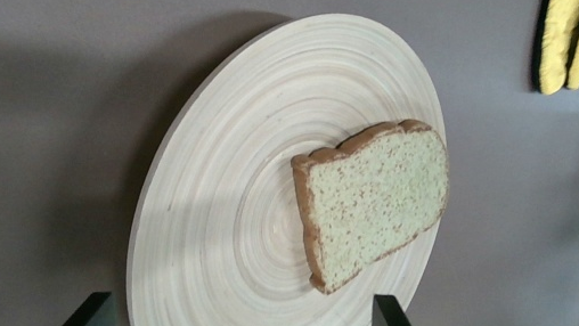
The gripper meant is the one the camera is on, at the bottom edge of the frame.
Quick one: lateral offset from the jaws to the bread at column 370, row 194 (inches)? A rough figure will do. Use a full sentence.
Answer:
Measured sideways from the fingers, the position of the bread at column 370, row 194 is 4 inches to the right.
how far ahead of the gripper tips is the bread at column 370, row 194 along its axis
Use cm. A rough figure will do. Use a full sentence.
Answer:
Along the tool axis, the bread at column 370, row 194 sits beyond the tool tip by 19 centimeters.
